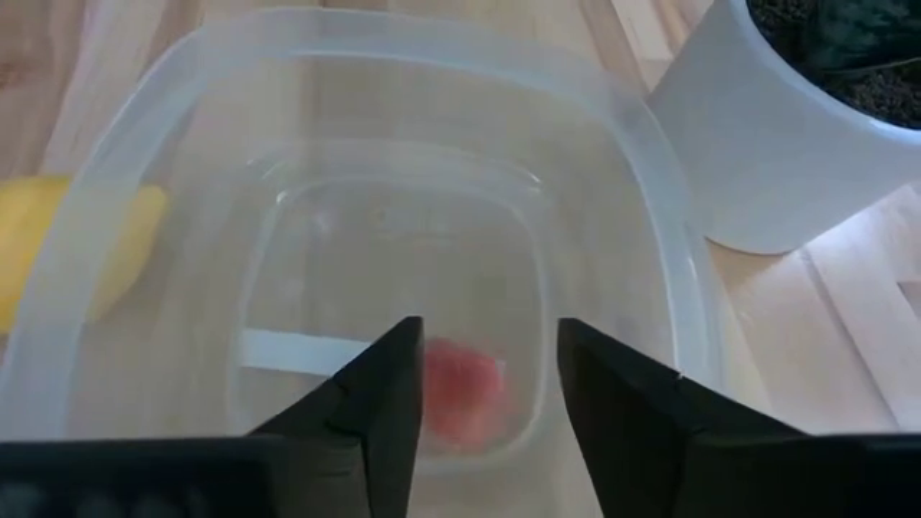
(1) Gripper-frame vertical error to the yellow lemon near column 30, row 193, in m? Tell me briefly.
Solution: You'd move 0.028 m up.
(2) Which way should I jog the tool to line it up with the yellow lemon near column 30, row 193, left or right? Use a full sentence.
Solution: The yellow lemon near column 30, row 193 lies to the gripper's left.
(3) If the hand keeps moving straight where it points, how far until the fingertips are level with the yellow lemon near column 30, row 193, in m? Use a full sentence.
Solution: The forward distance from the fingertips along the gripper's axis to the yellow lemon near column 30, row 193 is 0.025 m.
